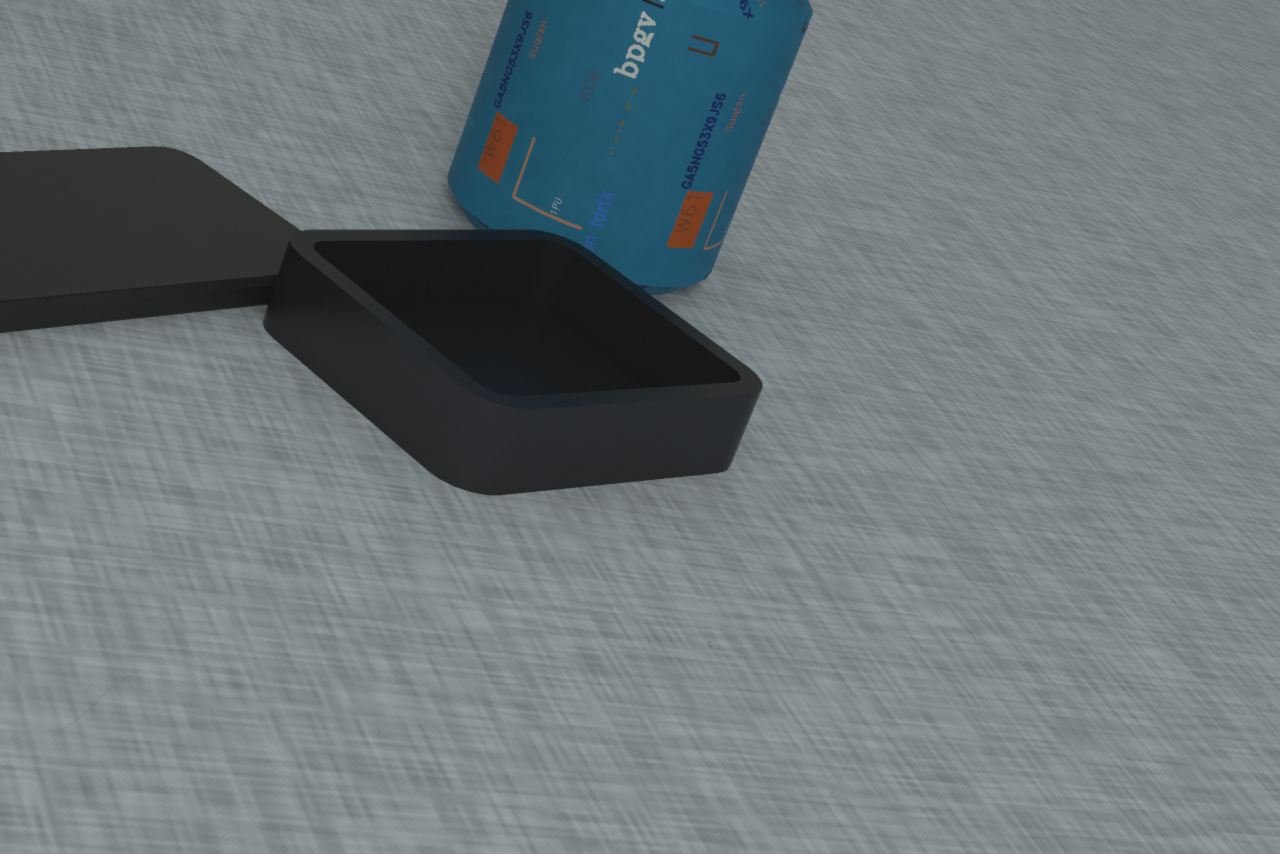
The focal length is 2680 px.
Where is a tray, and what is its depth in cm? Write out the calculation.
Pixel: (511, 345)
Edges: (301, 362), (741, 362)
Size in the image = 741 - 301 = 440 px
True size ≈ 11.3 cm
Distance from the camera = focal length × true size / size in the image = 2680 × 11.3 / 440 = 68.8 cm
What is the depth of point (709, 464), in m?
0.670
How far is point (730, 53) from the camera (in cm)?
73.1
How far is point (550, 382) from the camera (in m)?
0.680
